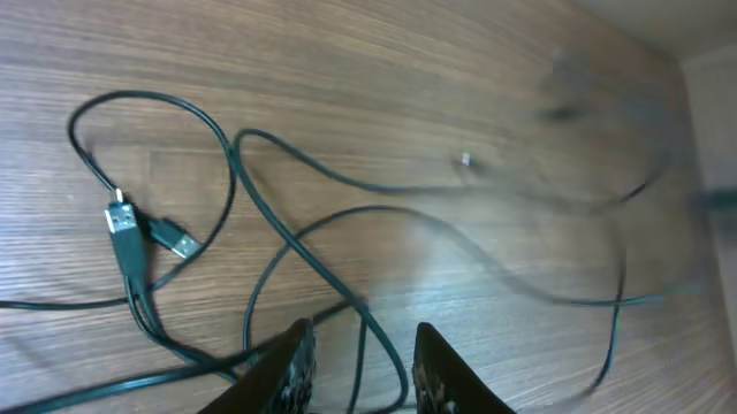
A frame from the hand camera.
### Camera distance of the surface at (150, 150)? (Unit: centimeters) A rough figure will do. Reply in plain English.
Seen from the camera, the surface at (150, 150) lies at a depth of 23 cm.

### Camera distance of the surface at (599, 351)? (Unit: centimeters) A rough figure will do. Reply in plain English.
Seen from the camera, the surface at (599, 351) lies at a depth of 46 cm.

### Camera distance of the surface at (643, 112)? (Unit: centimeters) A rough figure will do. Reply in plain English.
Seen from the camera, the surface at (643, 112) lies at a depth of 63 cm.

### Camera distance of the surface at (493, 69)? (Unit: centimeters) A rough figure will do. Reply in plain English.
Seen from the camera, the surface at (493, 69) lies at a depth of 43 cm.

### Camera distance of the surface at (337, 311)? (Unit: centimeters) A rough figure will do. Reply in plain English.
Seen from the camera, the surface at (337, 311) lies at a depth of 28 cm.

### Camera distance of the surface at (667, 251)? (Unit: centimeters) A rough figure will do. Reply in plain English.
Seen from the camera, the surface at (667, 251) lies at a depth of 61 cm.

